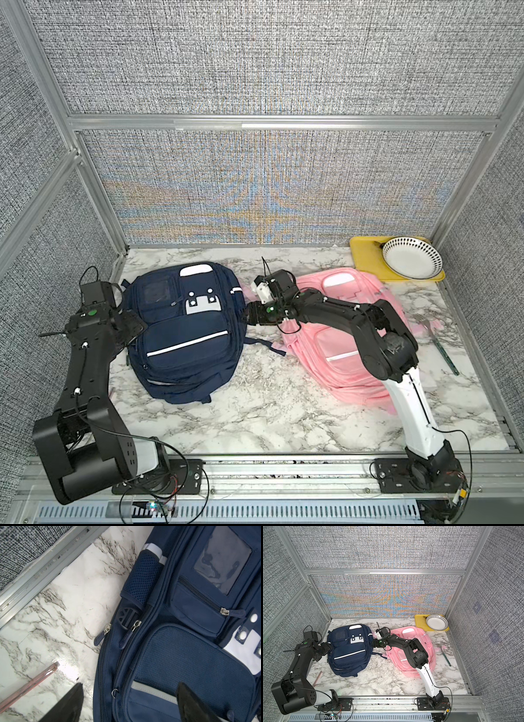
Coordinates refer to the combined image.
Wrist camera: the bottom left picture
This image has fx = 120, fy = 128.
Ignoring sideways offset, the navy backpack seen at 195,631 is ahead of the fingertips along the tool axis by 10 cm.
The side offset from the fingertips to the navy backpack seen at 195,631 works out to 11 cm to the right.
